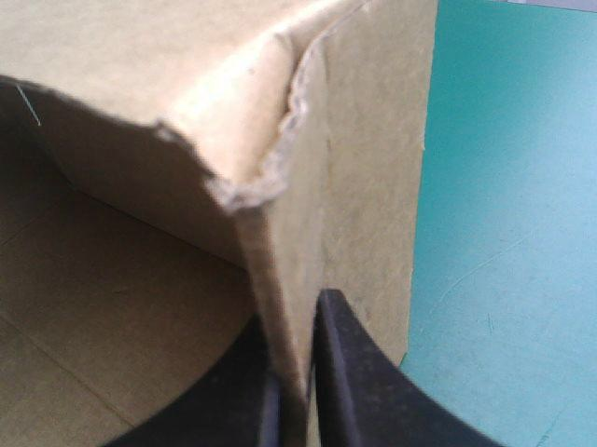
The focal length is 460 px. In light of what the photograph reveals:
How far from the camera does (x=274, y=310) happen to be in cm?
8.5

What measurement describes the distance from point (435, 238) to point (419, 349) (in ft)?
0.239

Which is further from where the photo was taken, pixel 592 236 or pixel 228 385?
pixel 592 236

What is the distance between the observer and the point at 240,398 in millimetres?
71

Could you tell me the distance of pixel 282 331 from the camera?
3.45 inches

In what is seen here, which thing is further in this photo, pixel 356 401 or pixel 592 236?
pixel 592 236

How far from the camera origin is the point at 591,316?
235 millimetres

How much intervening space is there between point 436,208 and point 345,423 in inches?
9.76

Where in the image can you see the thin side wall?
(364,186)

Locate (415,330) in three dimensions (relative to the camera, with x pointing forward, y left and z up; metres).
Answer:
(0.244, -0.062, -0.068)

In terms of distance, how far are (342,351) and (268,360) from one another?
0.014 metres

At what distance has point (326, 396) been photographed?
3.59 inches

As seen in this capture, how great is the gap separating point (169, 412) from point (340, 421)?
0.025 m

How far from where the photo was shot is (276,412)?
0.233ft

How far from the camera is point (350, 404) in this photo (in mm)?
70

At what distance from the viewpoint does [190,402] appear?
7.0 centimetres

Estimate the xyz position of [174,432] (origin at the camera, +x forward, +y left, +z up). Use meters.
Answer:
(0.061, 0.016, -0.030)
